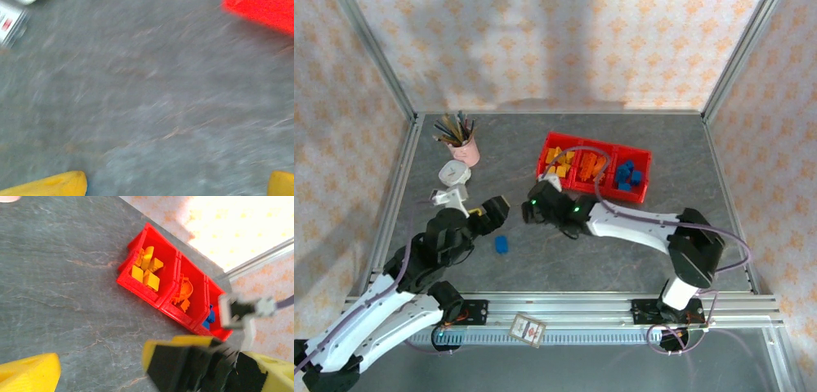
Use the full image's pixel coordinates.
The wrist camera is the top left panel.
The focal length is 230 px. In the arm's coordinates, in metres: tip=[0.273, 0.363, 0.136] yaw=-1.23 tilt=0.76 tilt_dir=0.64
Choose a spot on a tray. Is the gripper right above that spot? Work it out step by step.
Tray: at (290, 13)
Spot straight below the gripper: (213, 169)
Offset right in the picture: about 0.074 m
Offset up in the picture: about 0.124 m
Picture right, in the arm's axes = (cos(yaw), sin(yaw)) = (cos(-1.23), sin(-1.23)) = (0.334, -0.942)
Picture up, in the arm's axes = (-sin(yaw), cos(yaw)) = (0.942, 0.334)
Move = offset right * picture right + offset up * picture up = 0.074 * (0.334, -0.942) + 0.124 * (0.942, 0.334) = (0.142, -0.028) m
Target = tip + move = (0.273, 0.363) + (0.142, -0.028) = (0.415, 0.335) m
Distance to move = sqrt(0.142^2 + (-0.028)^2) = 0.145 m
Lined up (within 0.02 m)? 0.145 >= 0.02, so no
